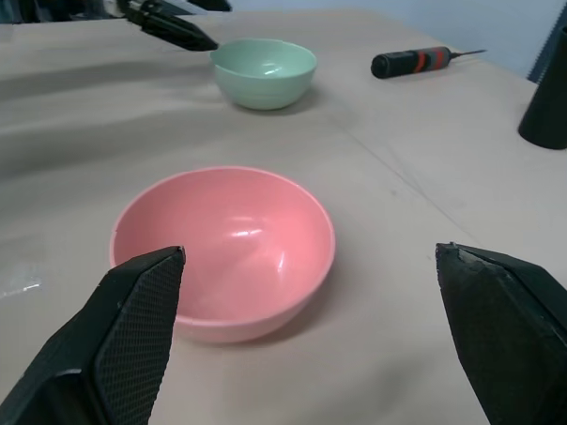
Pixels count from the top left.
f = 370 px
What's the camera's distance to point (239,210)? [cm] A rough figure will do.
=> 28
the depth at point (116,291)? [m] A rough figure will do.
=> 0.07
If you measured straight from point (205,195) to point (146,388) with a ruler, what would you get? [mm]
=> 202
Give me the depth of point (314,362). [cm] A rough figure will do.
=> 22
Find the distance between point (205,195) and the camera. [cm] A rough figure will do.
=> 27
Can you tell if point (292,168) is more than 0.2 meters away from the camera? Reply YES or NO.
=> YES
